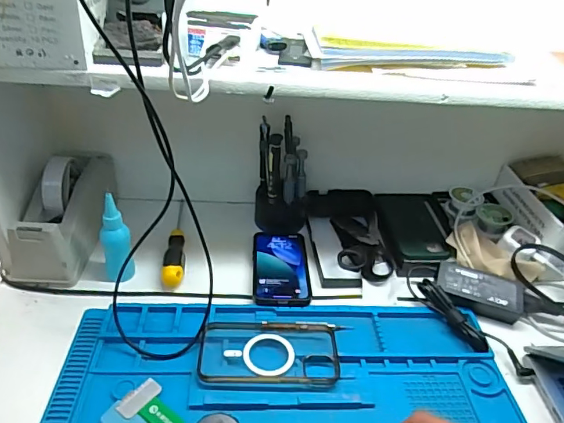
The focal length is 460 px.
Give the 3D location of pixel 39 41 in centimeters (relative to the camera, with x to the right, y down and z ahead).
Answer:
(-23.2, -16.2, 43.9)

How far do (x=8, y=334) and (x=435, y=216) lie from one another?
0.609m

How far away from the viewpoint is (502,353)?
53.8cm

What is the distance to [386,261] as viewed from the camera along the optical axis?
644 mm

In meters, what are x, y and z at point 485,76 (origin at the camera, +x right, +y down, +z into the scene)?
(0.229, -0.152, 0.518)

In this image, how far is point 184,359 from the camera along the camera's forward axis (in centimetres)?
49.9

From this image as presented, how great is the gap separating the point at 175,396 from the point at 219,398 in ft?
0.146

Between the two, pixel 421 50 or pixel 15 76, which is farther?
pixel 421 50

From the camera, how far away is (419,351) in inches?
21.20

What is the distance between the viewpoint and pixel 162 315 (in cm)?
55.0

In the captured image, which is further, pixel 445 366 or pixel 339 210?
pixel 339 210

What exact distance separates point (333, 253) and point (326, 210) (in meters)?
0.112

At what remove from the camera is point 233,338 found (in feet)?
1.742

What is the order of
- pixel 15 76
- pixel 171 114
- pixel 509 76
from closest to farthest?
pixel 15 76
pixel 509 76
pixel 171 114

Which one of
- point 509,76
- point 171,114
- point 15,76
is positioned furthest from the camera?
point 171,114

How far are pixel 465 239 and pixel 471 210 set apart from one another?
100 mm

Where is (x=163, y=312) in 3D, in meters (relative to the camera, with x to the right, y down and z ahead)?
(-0.143, 0.122, 0.554)

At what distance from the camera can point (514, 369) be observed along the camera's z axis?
0.524 m

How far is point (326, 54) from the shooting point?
1.647 ft

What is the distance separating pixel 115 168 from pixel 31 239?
214mm

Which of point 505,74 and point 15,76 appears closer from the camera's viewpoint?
point 15,76

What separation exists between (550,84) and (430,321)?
0.313m

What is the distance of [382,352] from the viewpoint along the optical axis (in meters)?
0.531
